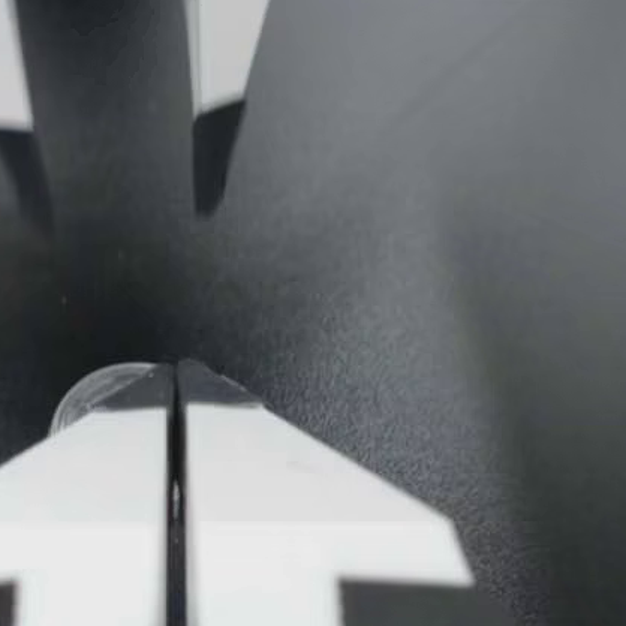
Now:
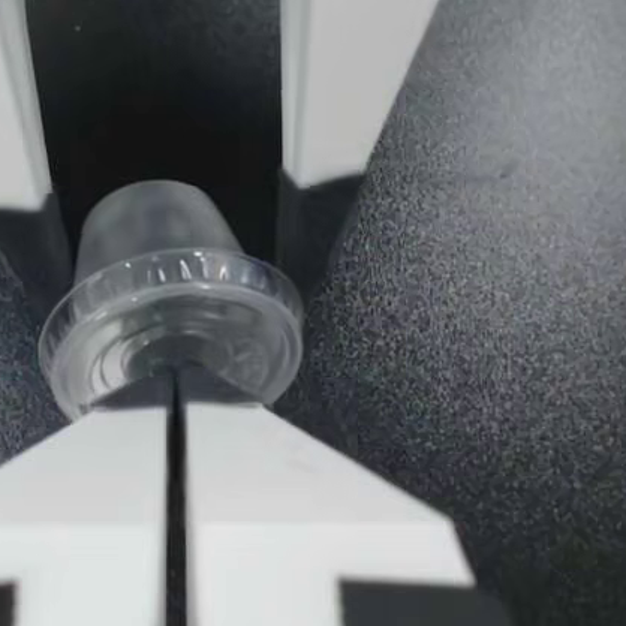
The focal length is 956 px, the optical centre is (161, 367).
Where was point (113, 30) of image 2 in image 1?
[94, 286]
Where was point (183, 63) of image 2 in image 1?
[140, 307]
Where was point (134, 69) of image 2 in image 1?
[107, 310]
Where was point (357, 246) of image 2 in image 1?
hidden
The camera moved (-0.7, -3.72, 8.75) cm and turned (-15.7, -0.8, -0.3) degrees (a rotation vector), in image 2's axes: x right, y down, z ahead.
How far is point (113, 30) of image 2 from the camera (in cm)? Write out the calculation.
Match in image 1: (94, 286)
Lens distortion: small
With the camera's turn undone = (94, 286) rotated by (15.7, 0.8, 0.3) degrees = (105, 9)
Shift in y = 9 - 30 = -21 px
Pixels from centre = 9 - 367 = -358 px
Depth = (focal length × move down - pixels from centre × move ahead) / shift = (956 × (-3.72) - (-358) × 8.75) / (-21) = (-3556.32 - (-3132.5)) / (-21) = -423.82 / (-21) = 20.2 cm
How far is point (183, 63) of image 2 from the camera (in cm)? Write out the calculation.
Match in image 1: (140, 307)
Lens distortion: small
With the camera's turn undone = (140, 307) rotated by (15.7, 0.8, 0.3) degrees = (154, 32)
Shift in y = 32 - 63 = -31 px
Pixels from centre = 32 - 367 = -335 px
Depth = (focal length × move down - pixels from centre × move ahead) / shift = (956 × (-3.72) - (-335) × 8.75) / (-31) = (-3556.32 - (-2931.25)) / (-31) = -625.07 / (-31) = 20.2 cm
